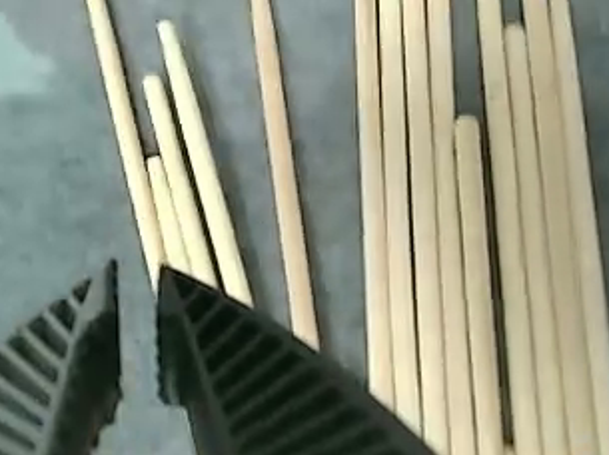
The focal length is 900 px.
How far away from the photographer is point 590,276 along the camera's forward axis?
21.4cm

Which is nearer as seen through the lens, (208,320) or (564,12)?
(208,320)

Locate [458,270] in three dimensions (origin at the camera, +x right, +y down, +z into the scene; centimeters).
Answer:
(3.5, 1.0, 21.6)

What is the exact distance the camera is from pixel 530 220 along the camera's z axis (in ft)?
0.710

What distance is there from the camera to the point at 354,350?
0.227m

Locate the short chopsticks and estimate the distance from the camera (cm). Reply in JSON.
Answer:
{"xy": [180, 162], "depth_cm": 23.6}

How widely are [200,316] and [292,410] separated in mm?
24

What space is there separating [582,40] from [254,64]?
0.267 feet

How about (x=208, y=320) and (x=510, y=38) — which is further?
(x=510, y=38)

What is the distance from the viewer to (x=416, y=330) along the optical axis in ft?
0.713

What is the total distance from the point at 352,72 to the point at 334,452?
15.4 cm

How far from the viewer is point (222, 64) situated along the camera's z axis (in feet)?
0.786

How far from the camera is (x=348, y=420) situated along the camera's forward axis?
0.099 metres

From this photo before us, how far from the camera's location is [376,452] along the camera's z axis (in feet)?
0.310

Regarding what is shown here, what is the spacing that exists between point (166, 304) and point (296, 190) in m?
0.112

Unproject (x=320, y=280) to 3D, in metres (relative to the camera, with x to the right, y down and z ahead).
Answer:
(0.004, 0.013, 0.230)

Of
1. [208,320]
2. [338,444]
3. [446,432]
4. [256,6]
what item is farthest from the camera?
[256,6]

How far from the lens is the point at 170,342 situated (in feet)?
0.392
